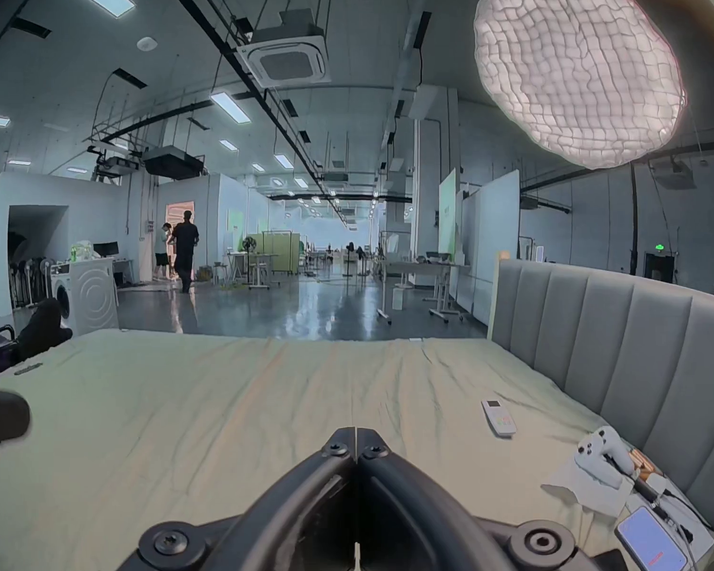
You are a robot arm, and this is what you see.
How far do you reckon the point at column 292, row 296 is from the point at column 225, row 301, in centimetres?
118.1 cm
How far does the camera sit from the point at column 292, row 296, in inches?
186.2 in
